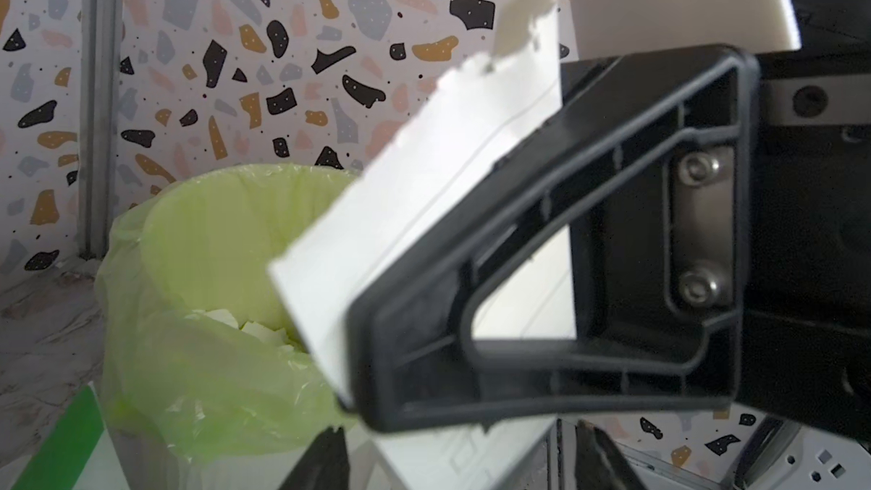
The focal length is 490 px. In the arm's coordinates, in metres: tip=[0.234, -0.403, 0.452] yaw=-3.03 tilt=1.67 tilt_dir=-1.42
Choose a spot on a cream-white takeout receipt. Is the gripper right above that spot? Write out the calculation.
Cream-white takeout receipt: pixel (441, 175)
Where the gripper would land: (465, 453)
Error right in the image ≈ -0.020 m
Error up in the image ≈ -0.014 m, after correcting for the viewing angle (in raw pixels, the point is above the landing spot)
Image right, in the arm's axes = (cos(yaw), sin(yaw)) = (cos(-3.03), sin(-3.03)) = (-0.994, -0.111)
Image up, in the arm's axes = (-sin(yaw), cos(yaw)) = (0.111, -0.994)
Move = error right × image right + error up × image up = -0.020 × (-0.994, -0.111) + (-0.014) × (0.111, -0.994) = (0.018, 0.016) m
Target = tip + move = (0.234, -0.403) + (0.018, 0.016) = (0.252, -0.387) m
Length of the move = √(0.018² + 0.016²) = 0.024 m
Lined up (within 0.02 m)? 0.024 ≥ 0.02, so no
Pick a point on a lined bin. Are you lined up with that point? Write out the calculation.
Lined bin: pixel (200, 250)
Where the gripper would land: (465, 453)
Error right in the image ≈ -0.190 m
Error up in the image ≈ 0.313 m
Image right, in the arm's axes = (cos(yaw), sin(yaw)) = (cos(-3.03), sin(-3.03)) = (-0.994, -0.111)
Image up, in the arm's axes = (-sin(yaw), cos(yaw)) = (0.111, -0.994)
Move = error right × image right + error up × image up = -0.190 × (-0.994, -0.111) + 0.313 × (0.111, -0.994) = (0.224, -0.290) m
Target = tip + move = (0.234, -0.403) + (0.224, -0.290) = (0.458, -0.693) m
Length of the move = √(0.224² + (-0.290)²) = 0.366 m
Lined up (within 0.02 m)? 0.366 ≥ 0.02, so no
